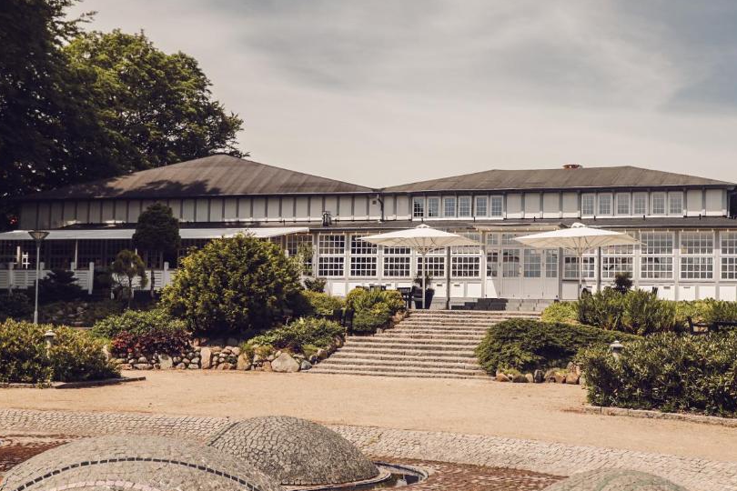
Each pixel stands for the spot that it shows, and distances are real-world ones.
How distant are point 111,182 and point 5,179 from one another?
5687 millimetres

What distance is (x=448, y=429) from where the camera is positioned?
12.8m

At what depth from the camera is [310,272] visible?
111 feet

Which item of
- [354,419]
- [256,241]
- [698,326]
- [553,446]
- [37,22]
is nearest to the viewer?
[553,446]

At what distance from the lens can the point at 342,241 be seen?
36.4m

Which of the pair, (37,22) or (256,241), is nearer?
(256,241)

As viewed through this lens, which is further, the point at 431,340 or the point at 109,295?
the point at 109,295

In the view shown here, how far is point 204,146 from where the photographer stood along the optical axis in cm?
5517

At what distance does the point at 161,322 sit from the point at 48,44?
1649 centimetres

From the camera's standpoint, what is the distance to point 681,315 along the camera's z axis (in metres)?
22.9

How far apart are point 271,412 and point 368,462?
592 cm

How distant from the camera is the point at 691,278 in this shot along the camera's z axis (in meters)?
33.6

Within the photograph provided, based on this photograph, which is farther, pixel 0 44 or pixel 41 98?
pixel 41 98

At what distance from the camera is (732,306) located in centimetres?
2134

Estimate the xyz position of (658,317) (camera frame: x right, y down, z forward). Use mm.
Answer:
(7165, 1790, 22091)

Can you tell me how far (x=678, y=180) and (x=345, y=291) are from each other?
49.1 ft

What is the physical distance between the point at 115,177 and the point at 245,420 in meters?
38.4

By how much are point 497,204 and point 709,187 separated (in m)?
8.84

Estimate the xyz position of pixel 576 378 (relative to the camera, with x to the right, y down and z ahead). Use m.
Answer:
(4.81, 3.09, 20.63)

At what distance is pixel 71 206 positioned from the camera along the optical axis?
4334cm

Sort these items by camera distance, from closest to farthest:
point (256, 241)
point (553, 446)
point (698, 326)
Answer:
point (553, 446)
point (698, 326)
point (256, 241)

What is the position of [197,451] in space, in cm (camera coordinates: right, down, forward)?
(-89, 108, 463)

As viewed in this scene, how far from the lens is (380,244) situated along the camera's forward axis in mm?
31156
